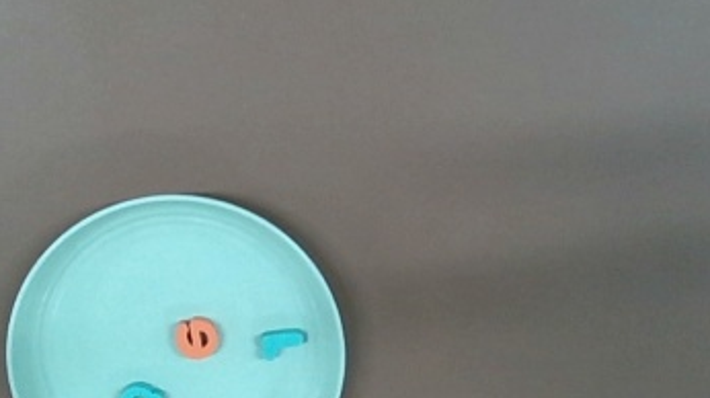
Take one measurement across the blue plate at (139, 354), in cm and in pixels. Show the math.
Real size ≈ 19.6 cm
Opposite edges: (9, 354), (343, 354)
Apparent size = 343 - 9 = 334 px
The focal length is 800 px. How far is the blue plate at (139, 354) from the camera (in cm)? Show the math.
Depth = focal length * real size / apparent size = 800 * 19.6 / 334 = 46.9 cm
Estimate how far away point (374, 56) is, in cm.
45.9
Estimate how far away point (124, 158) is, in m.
0.47
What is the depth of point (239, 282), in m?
0.47
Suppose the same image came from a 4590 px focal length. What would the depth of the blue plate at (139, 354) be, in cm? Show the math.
Depth = focal length * real size / apparent size = 4590 * 19.6 / 334 = 269.4 cm
